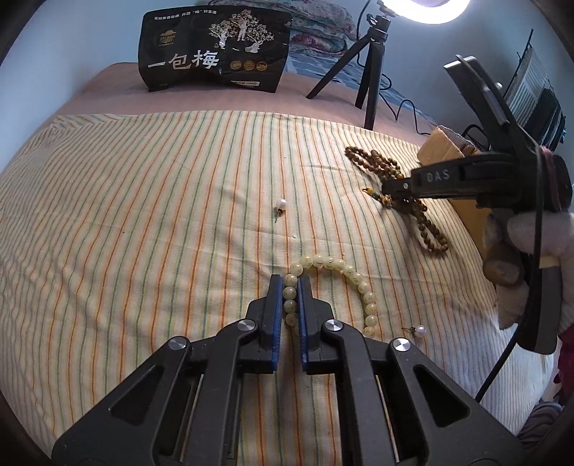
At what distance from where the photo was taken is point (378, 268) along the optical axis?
0.146 m

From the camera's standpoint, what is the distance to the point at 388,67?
1.229 m

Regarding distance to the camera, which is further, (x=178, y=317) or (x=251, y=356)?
(x=178, y=317)

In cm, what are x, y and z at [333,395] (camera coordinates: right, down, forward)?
(2.4, 9.0, 9.1)

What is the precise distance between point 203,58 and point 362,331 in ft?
1.177

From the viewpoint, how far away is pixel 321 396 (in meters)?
0.090

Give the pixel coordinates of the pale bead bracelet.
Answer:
(353, 278)

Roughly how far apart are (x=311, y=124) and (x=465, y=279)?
0.248 metres

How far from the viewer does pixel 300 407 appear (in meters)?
0.084

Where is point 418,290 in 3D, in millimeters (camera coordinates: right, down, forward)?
(99, 48, 142)

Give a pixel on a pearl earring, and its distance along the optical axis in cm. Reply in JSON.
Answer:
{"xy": [281, 205], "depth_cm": 15.4}

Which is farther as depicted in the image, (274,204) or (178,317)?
(274,204)

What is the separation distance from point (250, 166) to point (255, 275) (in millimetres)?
96

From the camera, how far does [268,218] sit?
15.0 centimetres

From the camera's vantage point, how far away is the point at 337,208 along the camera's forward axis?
6.71 inches

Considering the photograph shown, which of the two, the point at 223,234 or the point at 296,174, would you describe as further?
the point at 296,174

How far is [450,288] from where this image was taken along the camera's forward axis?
0.149 meters

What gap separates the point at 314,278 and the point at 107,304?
125 millimetres

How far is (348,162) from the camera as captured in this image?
220 mm
